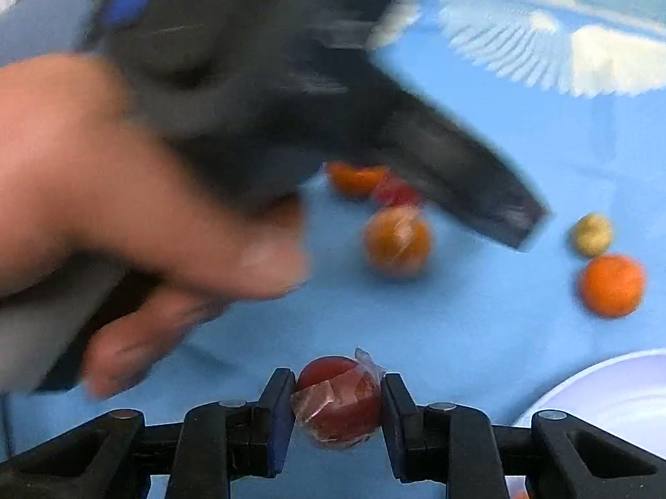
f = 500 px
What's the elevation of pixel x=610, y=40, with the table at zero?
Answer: Its height is 1.5 centimetres.
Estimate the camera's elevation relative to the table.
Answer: The camera is at 22.8 centimetres.
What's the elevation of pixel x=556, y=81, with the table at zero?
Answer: It's 0.0 centimetres up.
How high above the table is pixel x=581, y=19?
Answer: It's 2.3 centimetres up.
